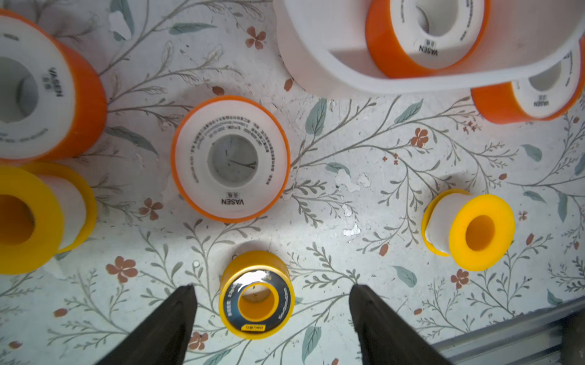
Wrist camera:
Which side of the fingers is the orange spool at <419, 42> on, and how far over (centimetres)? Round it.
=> right 9 centimetres
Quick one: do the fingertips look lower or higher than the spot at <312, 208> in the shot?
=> lower
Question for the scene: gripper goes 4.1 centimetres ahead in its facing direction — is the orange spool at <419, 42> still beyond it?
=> yes
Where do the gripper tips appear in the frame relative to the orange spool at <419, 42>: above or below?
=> below
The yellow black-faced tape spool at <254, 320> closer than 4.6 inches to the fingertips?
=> yes
